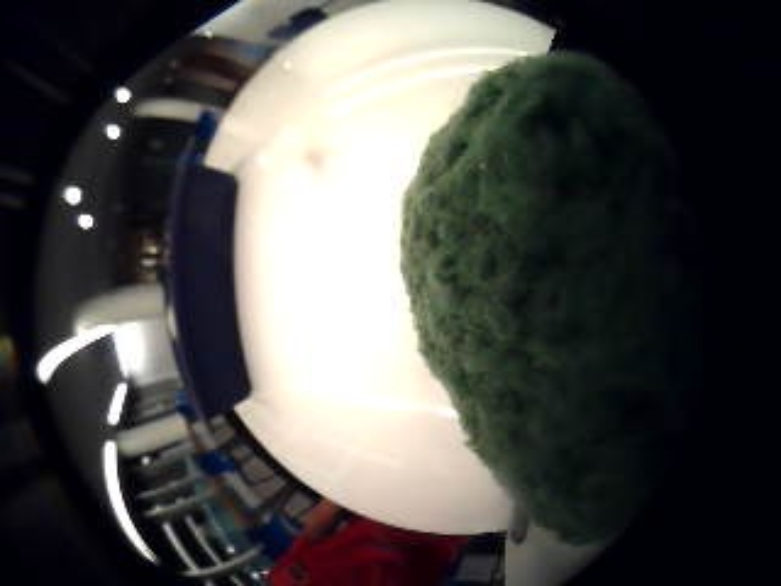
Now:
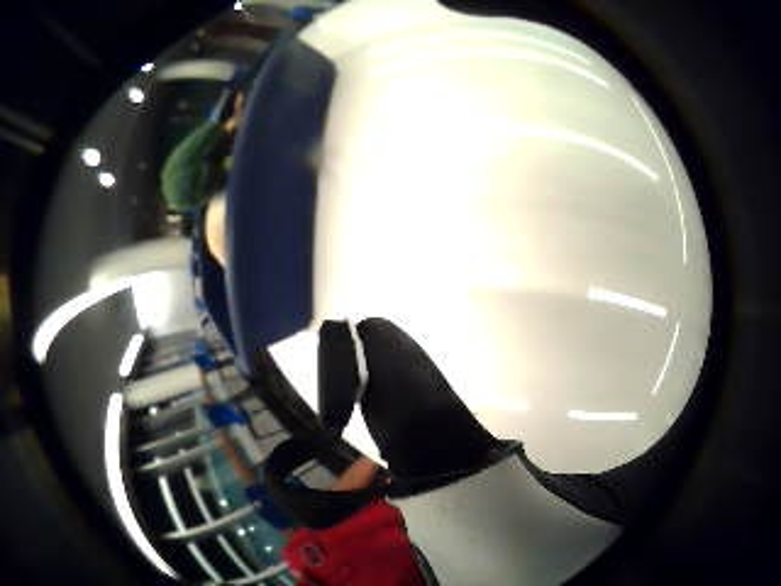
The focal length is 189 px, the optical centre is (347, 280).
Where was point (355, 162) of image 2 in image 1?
[254, 273]
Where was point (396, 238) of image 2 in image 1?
[282, 333]
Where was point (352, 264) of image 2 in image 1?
[264, 348]
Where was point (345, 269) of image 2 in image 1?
[261, 350]
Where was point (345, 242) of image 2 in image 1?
[257, 332]
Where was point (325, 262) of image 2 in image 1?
[250, 344]
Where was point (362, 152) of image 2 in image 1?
[257, 266]
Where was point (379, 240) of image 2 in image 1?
[274, 334]
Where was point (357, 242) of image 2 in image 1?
[263, 333]
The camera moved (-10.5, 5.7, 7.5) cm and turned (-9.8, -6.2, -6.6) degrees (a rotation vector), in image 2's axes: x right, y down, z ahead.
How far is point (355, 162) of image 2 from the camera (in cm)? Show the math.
In image 1: (254, 273)
Lens distortion: too large to triangulate
Depth ≈ 17.6 cm
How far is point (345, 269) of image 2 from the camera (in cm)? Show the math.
In image 1: (261, 350)
Lens distortion: too large to triangulate
Depth ≈ 20.6 cm
